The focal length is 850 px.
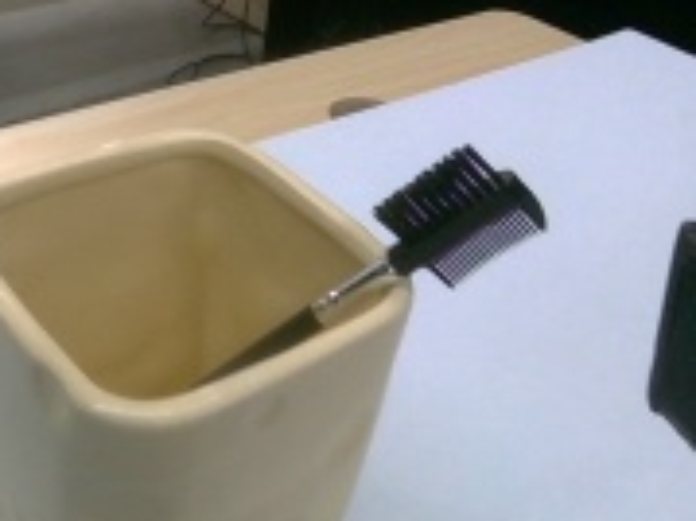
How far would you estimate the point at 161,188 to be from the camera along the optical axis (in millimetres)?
210

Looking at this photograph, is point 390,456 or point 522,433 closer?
point 390,456

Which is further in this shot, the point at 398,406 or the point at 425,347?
the point at 425,347

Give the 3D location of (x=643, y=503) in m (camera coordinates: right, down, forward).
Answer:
(0.091, 0.077, 0.295)

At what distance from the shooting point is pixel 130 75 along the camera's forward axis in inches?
75.05

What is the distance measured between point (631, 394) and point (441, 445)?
0.084 metres

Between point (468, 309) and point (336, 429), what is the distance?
18.6 centimetres

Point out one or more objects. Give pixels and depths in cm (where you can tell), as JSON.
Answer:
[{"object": "small brush", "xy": [460, 215], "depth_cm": 16.9}, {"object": "cup", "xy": [161, 398]}]

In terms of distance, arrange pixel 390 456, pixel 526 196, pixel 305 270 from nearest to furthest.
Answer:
pixel 526 196 < pixel 305 270 < pixel 390 456

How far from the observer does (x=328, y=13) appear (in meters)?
1.507

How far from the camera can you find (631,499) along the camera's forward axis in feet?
0.970

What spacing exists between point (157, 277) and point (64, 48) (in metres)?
1.690

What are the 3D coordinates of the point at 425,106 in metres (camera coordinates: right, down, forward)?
(0.042, -0.088, 0.493)

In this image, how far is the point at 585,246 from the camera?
1.344 ft

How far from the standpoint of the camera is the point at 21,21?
159.3 centimetres

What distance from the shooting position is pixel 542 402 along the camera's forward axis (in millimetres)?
322

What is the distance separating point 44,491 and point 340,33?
57.75 inches

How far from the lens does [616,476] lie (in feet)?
0.991
